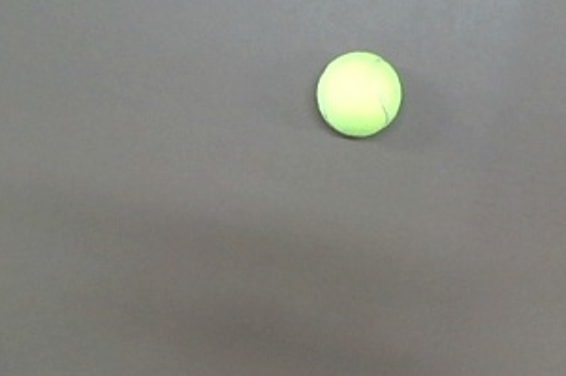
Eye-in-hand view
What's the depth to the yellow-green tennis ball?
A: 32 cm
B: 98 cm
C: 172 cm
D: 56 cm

D: 56 cm

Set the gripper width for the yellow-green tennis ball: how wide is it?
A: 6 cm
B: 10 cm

A: 6 cm

